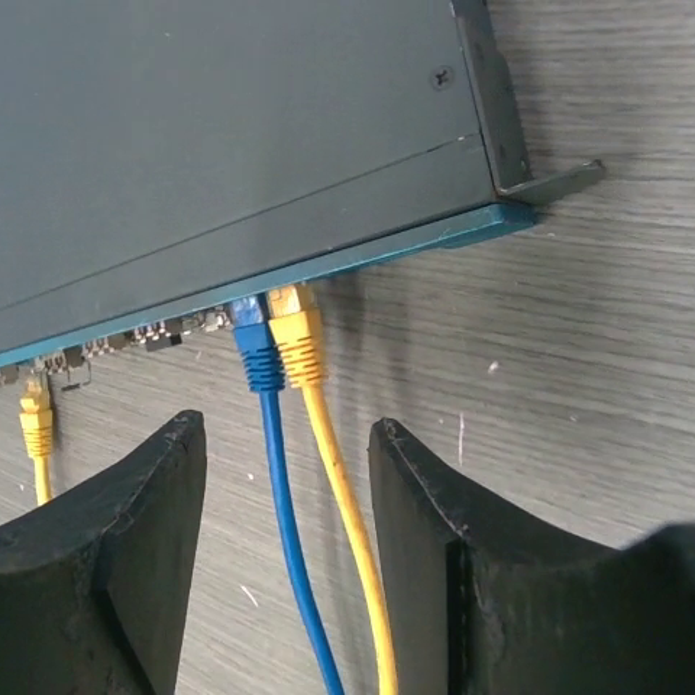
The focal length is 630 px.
> For alignment with the yellow plug at (35, 401), what lateral step should the arm take?
left 117 mm
